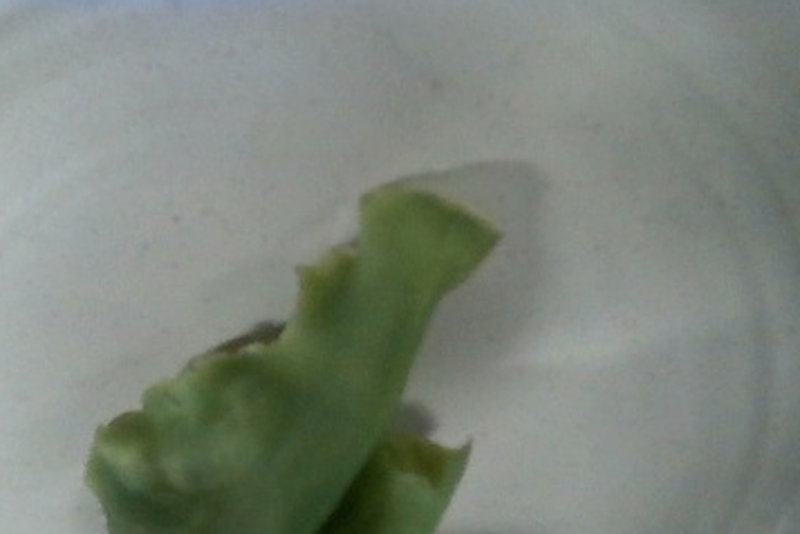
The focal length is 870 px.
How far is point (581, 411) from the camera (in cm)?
13.2
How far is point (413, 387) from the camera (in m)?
0.132
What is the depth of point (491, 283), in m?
0.122
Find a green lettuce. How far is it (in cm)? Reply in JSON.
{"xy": [274, 505], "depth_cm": 11.1}
